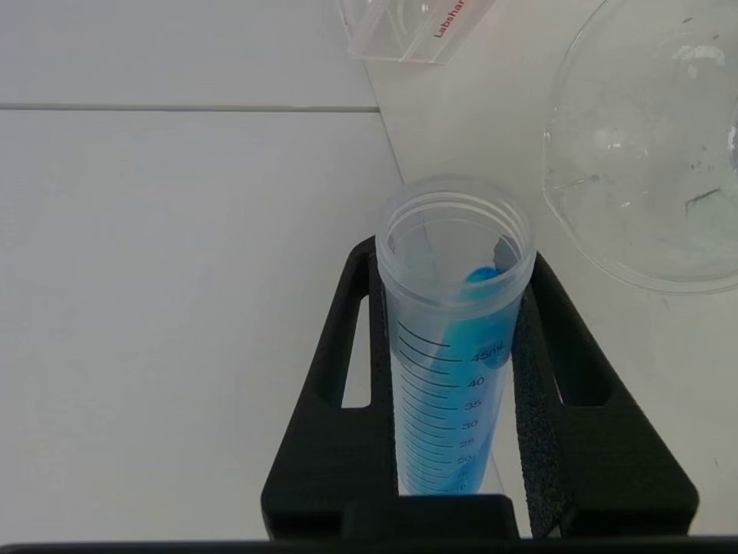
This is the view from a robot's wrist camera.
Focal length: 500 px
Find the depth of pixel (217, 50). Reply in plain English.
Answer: The camera is separated from pixel (217, 50) by 0.395 m.
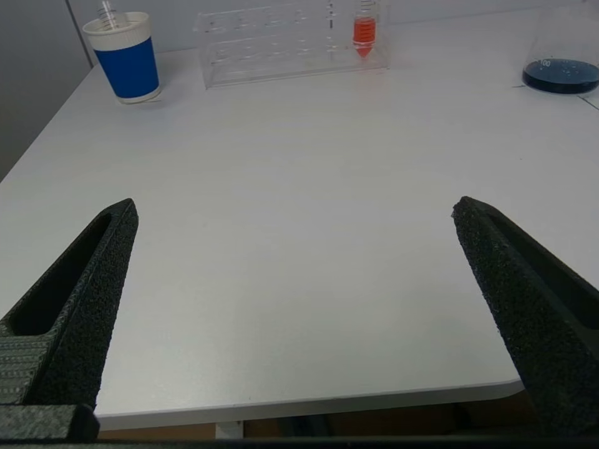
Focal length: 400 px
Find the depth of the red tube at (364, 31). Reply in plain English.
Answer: The camera is separated from the red tube at (364, 31) by 0.502 m.
